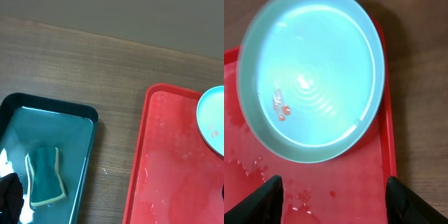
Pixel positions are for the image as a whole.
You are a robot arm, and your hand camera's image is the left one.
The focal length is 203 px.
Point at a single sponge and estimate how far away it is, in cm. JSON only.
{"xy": [45, 177], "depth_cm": 33.6}
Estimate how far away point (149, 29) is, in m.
0.539
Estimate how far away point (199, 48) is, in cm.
57.1
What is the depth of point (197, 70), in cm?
55.5
